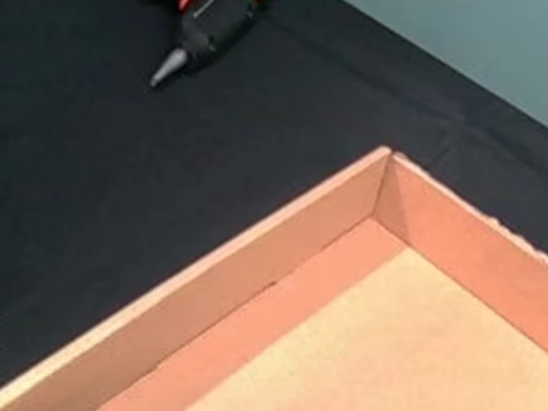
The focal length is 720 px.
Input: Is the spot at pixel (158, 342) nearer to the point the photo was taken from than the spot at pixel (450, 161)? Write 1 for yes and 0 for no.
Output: 1
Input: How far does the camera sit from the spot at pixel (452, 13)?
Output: 76.5 centimetres from the camera.
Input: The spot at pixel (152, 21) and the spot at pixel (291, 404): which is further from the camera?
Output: The spot at pixel (152, 21) lies farther out.
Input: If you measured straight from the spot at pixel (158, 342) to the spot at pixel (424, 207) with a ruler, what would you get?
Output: About 13.2 centimetres apart.
